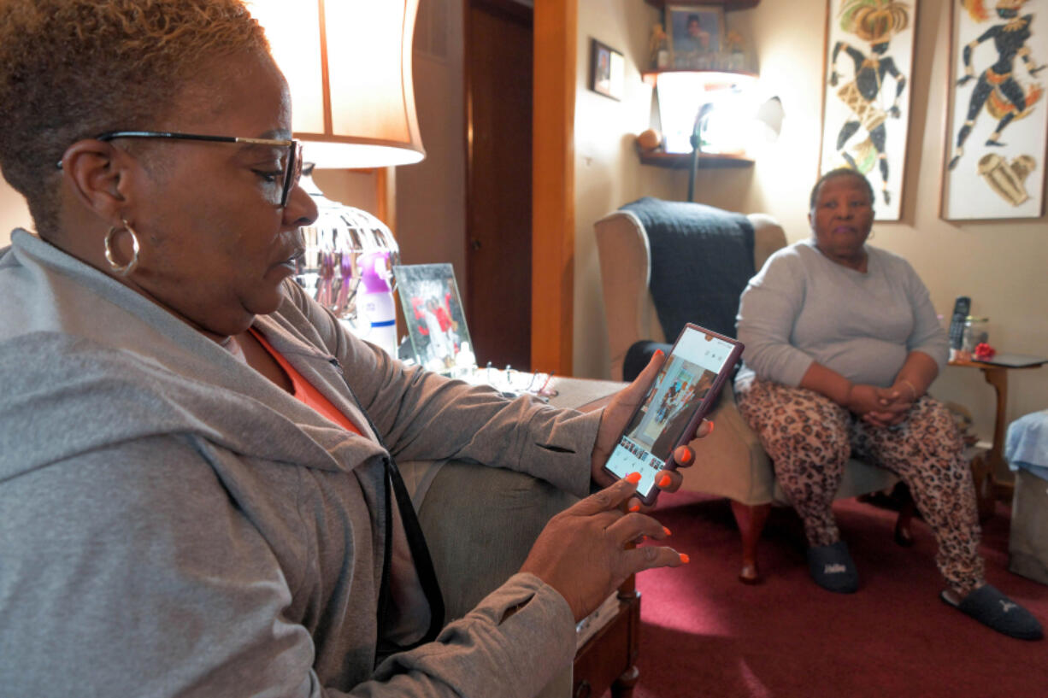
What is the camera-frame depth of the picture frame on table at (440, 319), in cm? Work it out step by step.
Edge pixels: (426, 263), (452, 375)
Physical size across the line of sight ~ 23.1 cm
Size in the image = sqrt((452 - 426)**2 + (375 - 263)**2) = 115 px
Focal length ~ 710 px
Distance from the camera = focal length * physical size / size in the image = 710 * 23.1 / 115 = 142.6 cm
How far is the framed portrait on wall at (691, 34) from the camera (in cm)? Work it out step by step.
Edge pixels: (695, 6), (695, 70)
Physical size across the line of sight ~ 27.5 cm
Size in the image = 70 - 6 = 64 px
Distance from the camera = focal length * physical size / size in the image = 710 * 27.5 / 64 = 305.1 cm
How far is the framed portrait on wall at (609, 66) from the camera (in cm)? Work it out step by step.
Edge pixels: (591, 38), (620, 101)
Physical size across the line of sight ~ 26.3 cm
Size in the image = sqrt((620 - 591)**2 + (101 - 38)**2) = 69 px
Distance from the camera = focal length * physical size / size in the image = 710 * 26.3 / 69 = 270.6 cm
